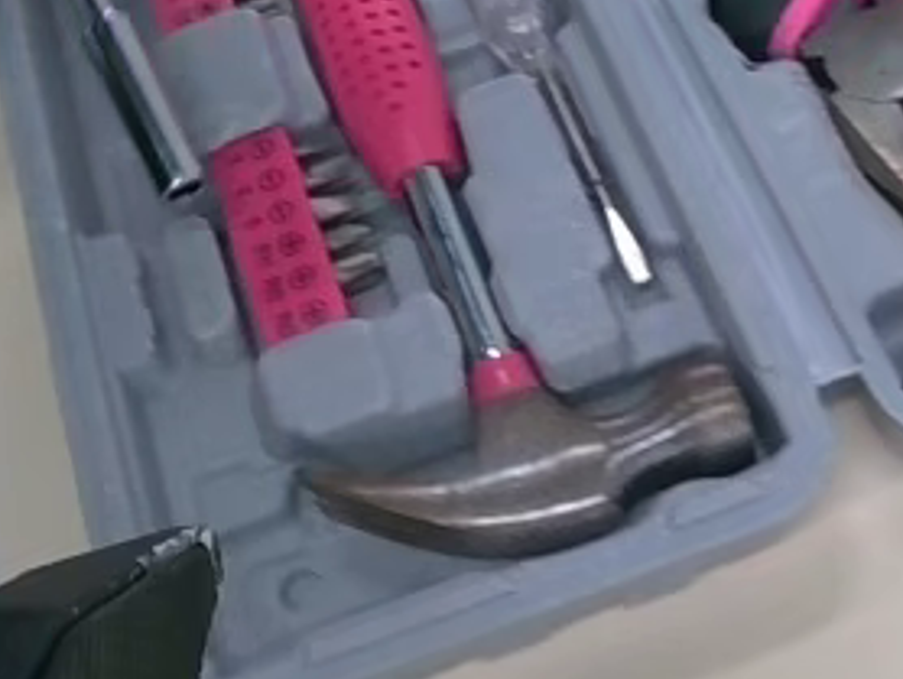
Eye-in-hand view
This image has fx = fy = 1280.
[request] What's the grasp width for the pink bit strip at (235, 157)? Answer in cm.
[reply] Approximately 1.7 centimetres.
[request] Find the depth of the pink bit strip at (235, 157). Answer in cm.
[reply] The pink bit strip at (235, 157) sits about 24.4 centimetres away.
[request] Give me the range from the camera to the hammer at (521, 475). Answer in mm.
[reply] The depth is 209 millimetres.
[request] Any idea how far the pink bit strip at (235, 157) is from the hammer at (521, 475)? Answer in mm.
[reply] The distance is about 88 millimetres.
